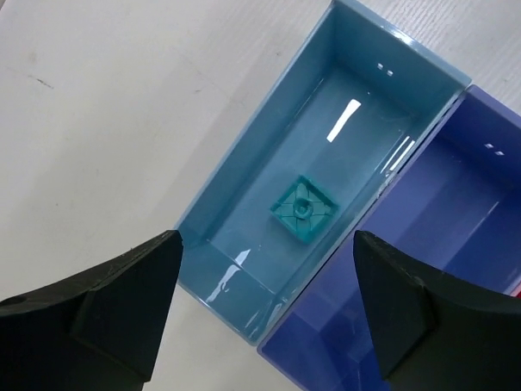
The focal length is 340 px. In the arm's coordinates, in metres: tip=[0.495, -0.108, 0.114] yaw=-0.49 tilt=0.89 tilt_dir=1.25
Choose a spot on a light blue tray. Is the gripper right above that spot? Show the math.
Light blue tray: at (362, 92)
Spot straight below the gripper: (294, 222)
Offset right in the picture ~ 0.046 m
Offset up in the picture ~ 0.086 m
Picture right, in the arm's axes = (cos(yaw), sin(yaw)) = (cos(-0.49), sin(-0.49)) = (0.882, -0.471)
Picture up, in the arm's axes = (-sin(yaw), cos(yaw)) = (0.471, 0.882)
Move = offset right * picture right + offset up * picture up = 0.046 * (0.882, -0.471) + 0.086 * (0.471, 0.882) = (0.081, 0.054) m
Goal = tip + move = (0.495, -0.108) + (0.081, 0.054) = (0.576, -0.054) m
Length of the move = sqrt(0.081**2 + 0.054**2) = 0.097 m
Lined up (within 0.02 m)? 0.097 >= 0.02, so no
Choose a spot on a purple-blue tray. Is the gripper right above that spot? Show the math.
Purple-blue tray: at (468, 205)
Spot straight below the gripper: (294, 222)
Offset right in the picture ~ 0.112 m
Offset up in the picture ~ 0.011 m
Picture right, in the arm's axes = (cos(yaw), sin(yaw)) = (cos(-0.49), sin(-0.49)) = (0.882, -0.471)
Picture up, in the arm's axes = (-sin(yaw), cos(yaw)) = (0.471, 0.882)
Move = offset right * picture right + offset up * picture up = 0.112 * (0.882, -0.471) + 0.011 * (0.471, 0.882) = (0.104, -0.043) m
Goal = tip + move = (0.495, -0.108) + (0.104, -0.043) = (0.599, -0.151) m
Length of the move = sqrt(0.104**2 + (-0.043)**2) = 0.113 m
Lined up (within 0.02 m)? 0.113 >= 0.02, so no
